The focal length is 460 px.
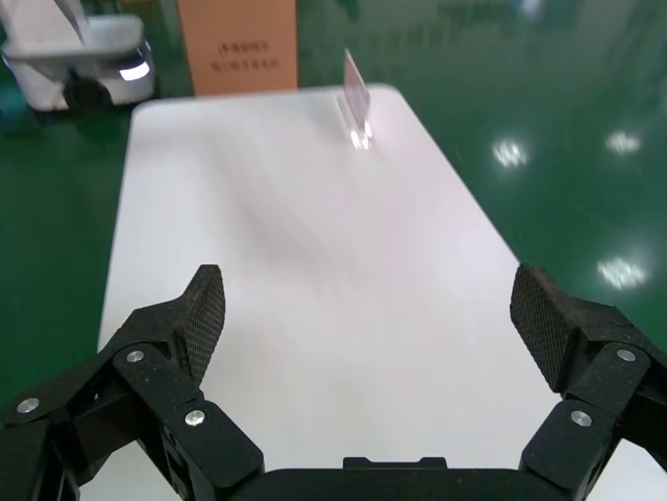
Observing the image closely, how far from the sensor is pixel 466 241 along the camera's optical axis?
0.65 metres

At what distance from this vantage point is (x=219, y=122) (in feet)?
2.96

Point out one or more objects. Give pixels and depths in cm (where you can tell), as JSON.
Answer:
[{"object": "table", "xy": [314, 209], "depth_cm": 71.6}, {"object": "small card stand", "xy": [356, 99]}, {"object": "orange carton", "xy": [235, 43]}]

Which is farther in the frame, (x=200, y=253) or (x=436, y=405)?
(x=200, y=253)

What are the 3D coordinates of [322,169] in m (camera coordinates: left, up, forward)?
(0.018, 0.138, 0.779)

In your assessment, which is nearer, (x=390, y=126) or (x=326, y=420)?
(x=326, y=420)

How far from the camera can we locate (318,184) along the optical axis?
2.479 feet

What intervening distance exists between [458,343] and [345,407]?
0.15 metres

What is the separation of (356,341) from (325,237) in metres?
0.18

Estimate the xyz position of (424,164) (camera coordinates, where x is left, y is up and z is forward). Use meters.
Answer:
(-0.154, 0.145, 0.768)

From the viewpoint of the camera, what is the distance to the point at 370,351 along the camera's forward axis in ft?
1.78

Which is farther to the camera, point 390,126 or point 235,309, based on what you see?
point 390,126

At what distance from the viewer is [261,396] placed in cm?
51.5

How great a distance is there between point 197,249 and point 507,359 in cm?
44.9

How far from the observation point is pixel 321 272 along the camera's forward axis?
2.071 ft

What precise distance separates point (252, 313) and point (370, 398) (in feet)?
0.62

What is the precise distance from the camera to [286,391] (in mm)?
515

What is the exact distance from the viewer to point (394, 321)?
0.57m
